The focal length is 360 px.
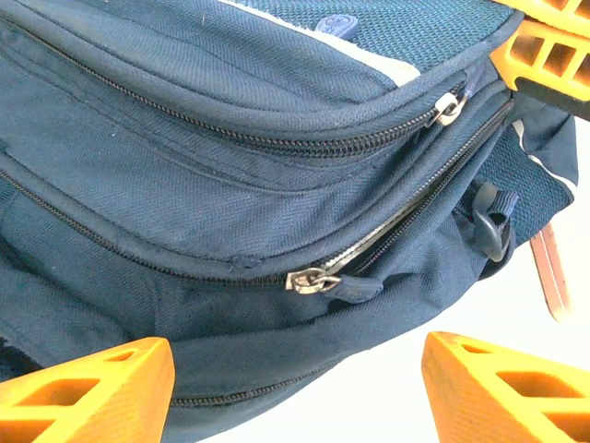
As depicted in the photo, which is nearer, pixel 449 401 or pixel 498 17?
pixel 449 401

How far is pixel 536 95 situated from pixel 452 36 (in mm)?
50

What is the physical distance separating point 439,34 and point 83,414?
0.126m

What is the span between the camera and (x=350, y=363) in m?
0.248

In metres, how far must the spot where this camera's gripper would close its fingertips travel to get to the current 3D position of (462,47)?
0.098

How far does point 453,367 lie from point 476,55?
3.44 inches

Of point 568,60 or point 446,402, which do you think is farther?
point 568,60

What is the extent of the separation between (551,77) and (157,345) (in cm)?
14.9

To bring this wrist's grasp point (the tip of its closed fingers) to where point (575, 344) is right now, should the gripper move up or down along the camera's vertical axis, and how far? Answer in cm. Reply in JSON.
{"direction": "down", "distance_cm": 7.3}

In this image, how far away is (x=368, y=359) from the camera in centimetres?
25.3

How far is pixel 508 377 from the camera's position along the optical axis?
0.071 metres

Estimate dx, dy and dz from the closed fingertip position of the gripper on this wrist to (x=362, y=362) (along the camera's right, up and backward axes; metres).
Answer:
(0.047, -0.063, -0.158)

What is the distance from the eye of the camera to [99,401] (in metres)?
0.063

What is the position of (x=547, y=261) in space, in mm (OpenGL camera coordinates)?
(239, -37, -335)

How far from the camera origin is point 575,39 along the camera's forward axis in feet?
0.374

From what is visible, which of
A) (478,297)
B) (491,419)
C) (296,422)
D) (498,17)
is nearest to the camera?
(491,419)

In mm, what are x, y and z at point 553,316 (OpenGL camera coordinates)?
(234, -84, -319)

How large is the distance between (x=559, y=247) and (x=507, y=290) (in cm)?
6.6

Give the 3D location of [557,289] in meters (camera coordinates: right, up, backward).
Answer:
(0.238, -0.061, -0.320)

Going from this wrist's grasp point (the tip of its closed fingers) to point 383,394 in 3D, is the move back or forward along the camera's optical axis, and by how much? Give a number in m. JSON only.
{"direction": "forward", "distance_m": 0.152}

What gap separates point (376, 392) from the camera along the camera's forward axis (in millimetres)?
244

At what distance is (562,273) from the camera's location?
32.0 cm

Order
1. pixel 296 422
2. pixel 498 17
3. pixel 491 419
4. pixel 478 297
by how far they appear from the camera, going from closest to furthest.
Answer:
pixel 491 419 → pixel 498 17 → pixel 296 422 → pixel 478 297

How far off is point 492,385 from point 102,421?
7.0 cm

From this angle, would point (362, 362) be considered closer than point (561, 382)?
No

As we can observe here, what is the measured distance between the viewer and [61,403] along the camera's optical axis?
0.073 metres

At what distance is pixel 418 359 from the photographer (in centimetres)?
26.5
